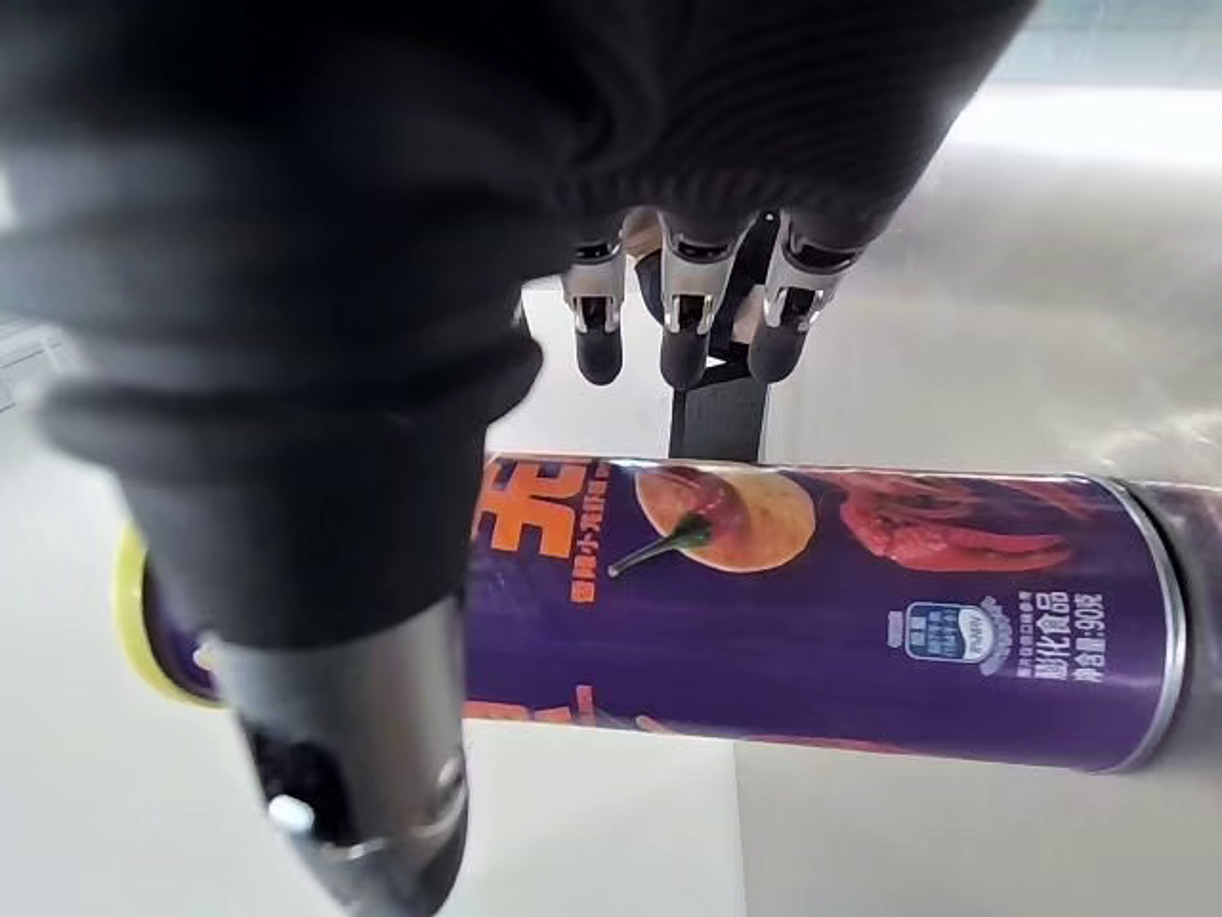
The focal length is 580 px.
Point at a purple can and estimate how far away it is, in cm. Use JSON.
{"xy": [961, 616], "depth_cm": 11.8}
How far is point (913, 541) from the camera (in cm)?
12.2
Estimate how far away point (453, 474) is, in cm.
6.0
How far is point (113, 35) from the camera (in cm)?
3.6
